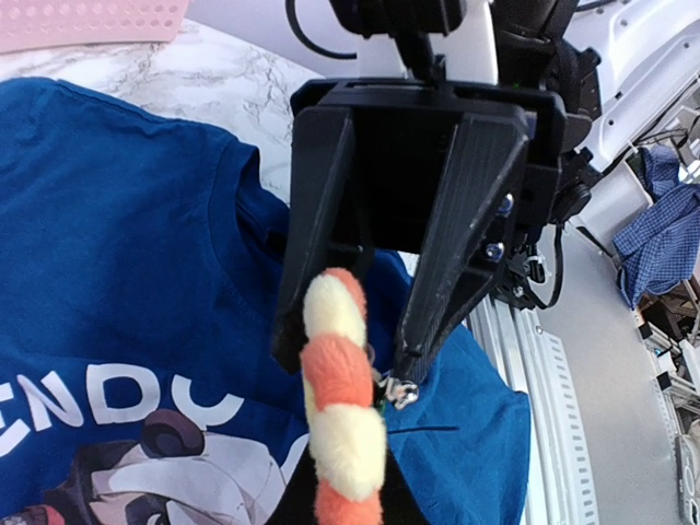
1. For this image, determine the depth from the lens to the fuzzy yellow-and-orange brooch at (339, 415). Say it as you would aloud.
Five centimetres.
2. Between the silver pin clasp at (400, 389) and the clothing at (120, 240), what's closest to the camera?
The silver pin clasp.
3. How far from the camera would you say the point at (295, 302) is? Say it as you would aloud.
Nine centimetres.
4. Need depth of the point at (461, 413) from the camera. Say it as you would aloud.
Twenty-one centimetres.
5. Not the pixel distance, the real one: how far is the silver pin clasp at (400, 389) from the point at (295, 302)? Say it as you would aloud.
Three centimetres.
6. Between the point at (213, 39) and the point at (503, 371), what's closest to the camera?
The point at (503, 371).
